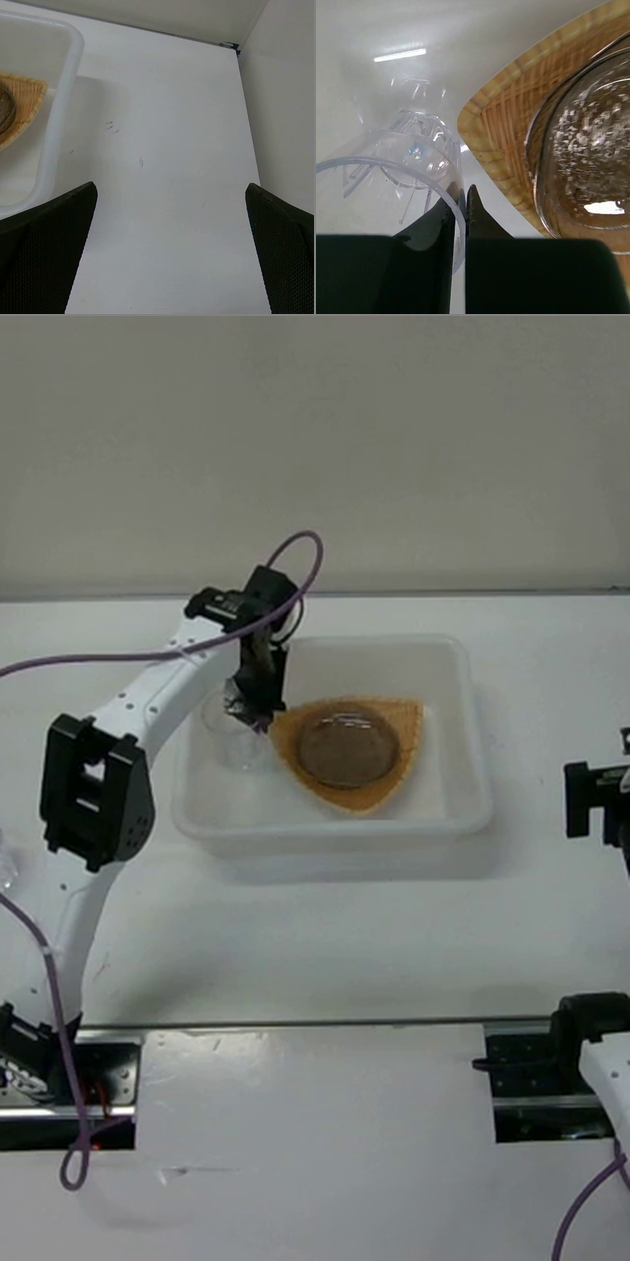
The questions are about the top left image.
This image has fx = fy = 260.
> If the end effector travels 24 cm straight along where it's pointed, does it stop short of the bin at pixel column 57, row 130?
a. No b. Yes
a
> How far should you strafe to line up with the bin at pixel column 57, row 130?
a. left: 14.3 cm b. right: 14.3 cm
a
